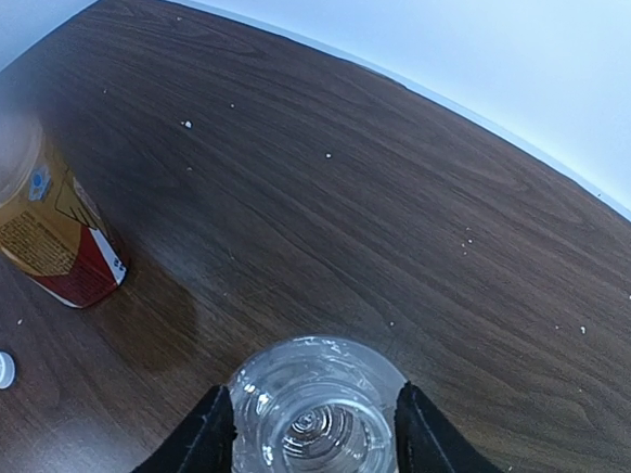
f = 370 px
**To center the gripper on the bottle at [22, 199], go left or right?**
left

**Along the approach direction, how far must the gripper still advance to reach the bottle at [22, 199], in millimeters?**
69

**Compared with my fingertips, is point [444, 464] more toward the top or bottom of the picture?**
bottom

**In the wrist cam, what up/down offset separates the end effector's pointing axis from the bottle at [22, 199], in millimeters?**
up 35

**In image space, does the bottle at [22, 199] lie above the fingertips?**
yes

